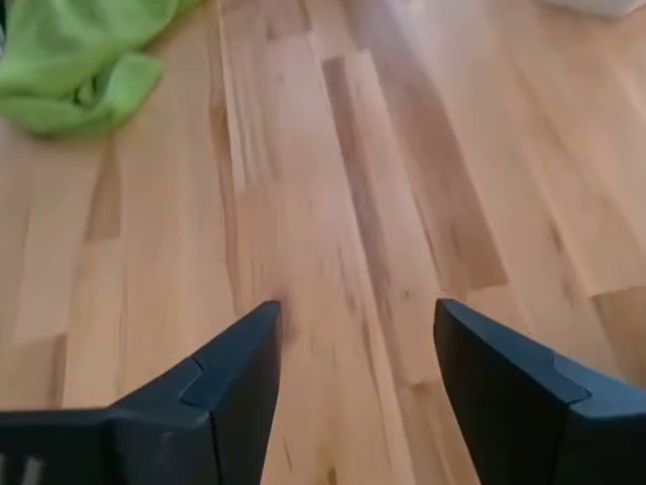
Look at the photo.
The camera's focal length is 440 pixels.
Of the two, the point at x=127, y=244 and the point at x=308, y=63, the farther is the point at x=308, y=63.
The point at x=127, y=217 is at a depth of 34.9 centimetres.
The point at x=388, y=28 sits 40.2 centimetres from the camera.
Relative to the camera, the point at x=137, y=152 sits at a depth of 37.7 centimetres.
